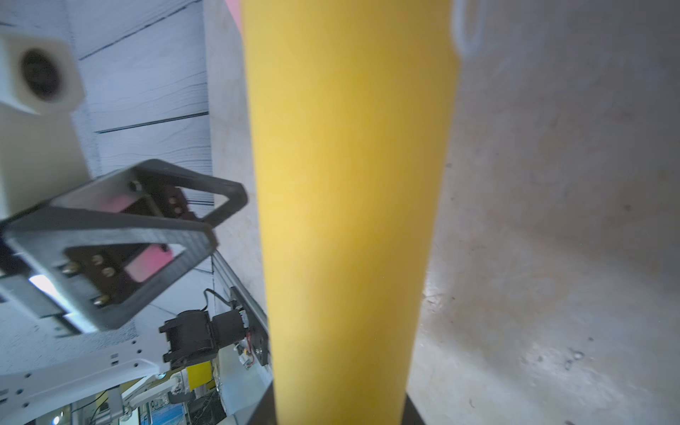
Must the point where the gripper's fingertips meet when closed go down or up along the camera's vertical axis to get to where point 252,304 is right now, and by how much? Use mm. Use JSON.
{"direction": "down", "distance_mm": 95}

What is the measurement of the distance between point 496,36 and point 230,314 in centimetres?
53.5

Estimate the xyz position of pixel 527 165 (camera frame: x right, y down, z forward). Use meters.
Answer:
(0.098, -0.029, 0.122)

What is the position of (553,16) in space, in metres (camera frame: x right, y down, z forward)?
(0.099, -0.089, 0.109)

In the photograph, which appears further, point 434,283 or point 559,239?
point 434,283

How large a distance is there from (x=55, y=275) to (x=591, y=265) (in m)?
0.236

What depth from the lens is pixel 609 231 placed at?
10.3cm

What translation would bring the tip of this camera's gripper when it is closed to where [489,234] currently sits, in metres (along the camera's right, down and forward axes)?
(0.089, -0.046, 0.044)

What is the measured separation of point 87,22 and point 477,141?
699mm

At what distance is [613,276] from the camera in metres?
0.104

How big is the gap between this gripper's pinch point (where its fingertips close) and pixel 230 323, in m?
0.448

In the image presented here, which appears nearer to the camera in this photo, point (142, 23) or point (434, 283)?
point (434, 283)

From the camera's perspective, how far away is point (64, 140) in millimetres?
126

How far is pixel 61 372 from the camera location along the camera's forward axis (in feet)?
1.072

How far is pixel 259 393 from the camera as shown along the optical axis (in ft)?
1.670

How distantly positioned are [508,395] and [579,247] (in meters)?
0.091

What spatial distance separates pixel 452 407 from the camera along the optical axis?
17.1 centimetres

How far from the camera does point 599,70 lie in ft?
0.328

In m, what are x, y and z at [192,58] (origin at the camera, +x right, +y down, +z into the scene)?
(-0.328, -0.356, 0.545)

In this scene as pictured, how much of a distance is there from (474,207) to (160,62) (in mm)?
676

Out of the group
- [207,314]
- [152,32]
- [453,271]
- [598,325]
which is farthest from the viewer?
[152,32]

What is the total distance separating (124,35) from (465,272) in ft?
2.333

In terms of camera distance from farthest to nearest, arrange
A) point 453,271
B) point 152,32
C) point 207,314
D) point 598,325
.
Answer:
point 152,32 → point 207,314 → point 453,271 → point 598,325

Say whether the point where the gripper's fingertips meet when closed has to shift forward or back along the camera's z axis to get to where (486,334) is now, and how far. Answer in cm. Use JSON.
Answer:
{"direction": "forward", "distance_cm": 5.2}

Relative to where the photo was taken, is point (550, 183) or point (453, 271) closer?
point (550, 183)

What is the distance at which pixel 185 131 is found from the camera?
57.7 cm

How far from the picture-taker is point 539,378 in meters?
0.129
